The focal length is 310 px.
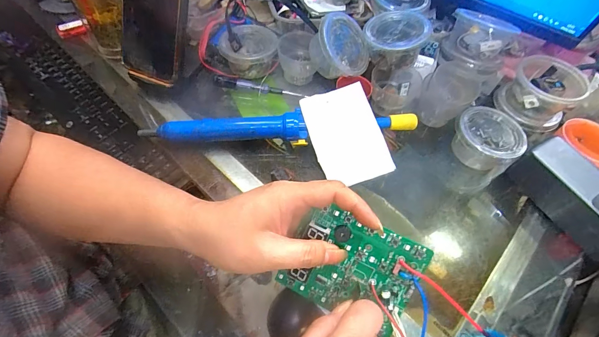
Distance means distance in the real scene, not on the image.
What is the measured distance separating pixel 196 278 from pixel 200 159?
16.1 centimetres

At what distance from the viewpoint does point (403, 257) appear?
0.267m

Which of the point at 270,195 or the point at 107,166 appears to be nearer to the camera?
the point at 270,195

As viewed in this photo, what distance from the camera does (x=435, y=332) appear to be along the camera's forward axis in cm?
29.1

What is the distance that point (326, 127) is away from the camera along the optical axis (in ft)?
1.272

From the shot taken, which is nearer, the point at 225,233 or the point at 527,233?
the point at 225,233

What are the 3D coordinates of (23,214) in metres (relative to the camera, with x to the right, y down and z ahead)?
(-0.271, 0.045, 0.307)

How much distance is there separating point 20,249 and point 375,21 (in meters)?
0.465

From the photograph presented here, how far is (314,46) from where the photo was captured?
1.353 feet

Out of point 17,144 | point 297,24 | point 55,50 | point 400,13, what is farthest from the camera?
point 55,50

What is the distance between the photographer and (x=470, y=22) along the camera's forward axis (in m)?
0.414

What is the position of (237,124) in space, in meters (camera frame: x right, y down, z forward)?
(-0.073, -0.051, 0.370)

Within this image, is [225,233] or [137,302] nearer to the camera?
[225,233]

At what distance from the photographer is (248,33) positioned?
1.477 feet

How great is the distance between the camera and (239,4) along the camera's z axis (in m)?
0.464

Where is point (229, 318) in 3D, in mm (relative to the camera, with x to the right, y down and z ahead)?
(-87, 187, 391)

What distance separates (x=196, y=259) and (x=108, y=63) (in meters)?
0.310

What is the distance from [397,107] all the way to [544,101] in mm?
170

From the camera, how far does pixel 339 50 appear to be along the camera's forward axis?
1.299ft

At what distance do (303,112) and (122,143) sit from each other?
1.016 feet

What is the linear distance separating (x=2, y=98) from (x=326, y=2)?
15.74 inches

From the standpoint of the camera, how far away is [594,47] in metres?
0.440

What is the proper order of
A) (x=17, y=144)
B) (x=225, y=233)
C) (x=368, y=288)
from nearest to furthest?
(x=225, y=233) < (x=368, y=288) < (x=17, y=144)
